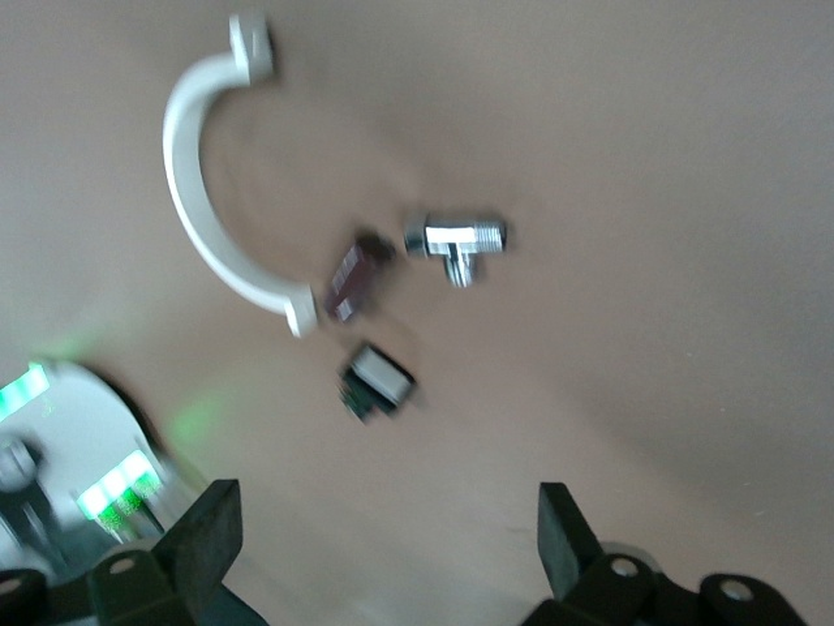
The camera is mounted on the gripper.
**Current distance from fingertips to the white curved clamp at <222, 72>?
(1) 541 millimeters (2) 265 millimeters**
(2) 265 millimeters

